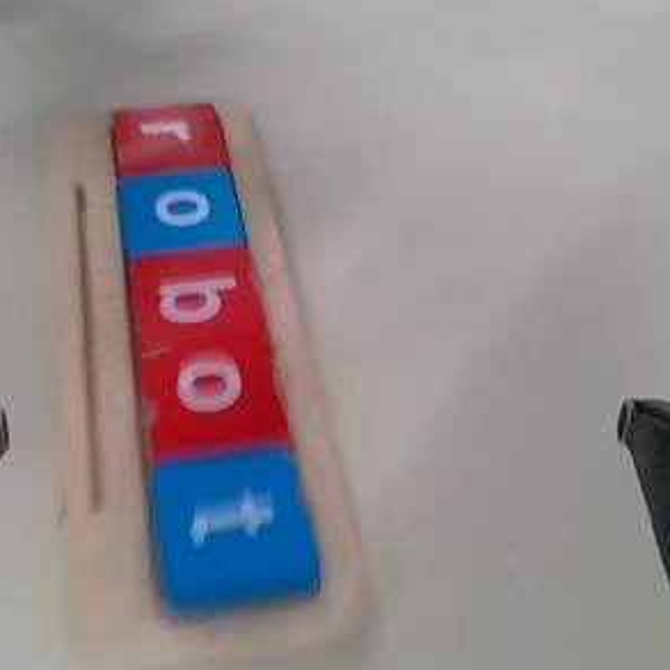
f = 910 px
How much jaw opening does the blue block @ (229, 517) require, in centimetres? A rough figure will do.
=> about 3 cm
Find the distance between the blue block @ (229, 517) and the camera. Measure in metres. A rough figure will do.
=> about 0.19 m
